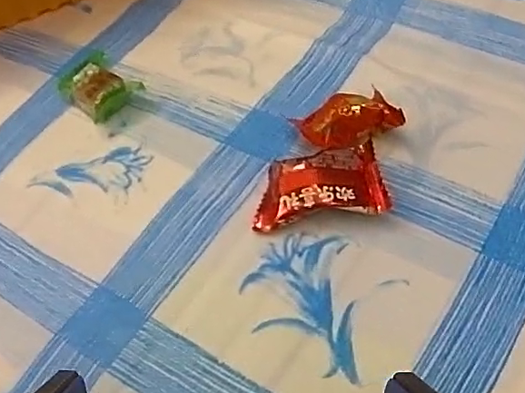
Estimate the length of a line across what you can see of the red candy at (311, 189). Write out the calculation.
True size: about 4.9 cm
Opposite edges: (261, 200), (381, 175)
Apparent size = sqrt((381 - 261)^2 + (200 - 175)^2) = 123 px
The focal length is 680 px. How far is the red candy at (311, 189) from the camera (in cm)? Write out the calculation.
Depth = focal length * true size / apparent size = 680 * 4.9 / 123 = 27.1 cm
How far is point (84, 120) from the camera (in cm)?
33.2
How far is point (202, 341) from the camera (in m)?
0.246
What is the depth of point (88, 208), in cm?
29.5
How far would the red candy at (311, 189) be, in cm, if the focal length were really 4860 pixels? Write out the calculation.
Depth = focal length * true size / apparent size = 4860 * 4.9 / 123 = 193.6 cm
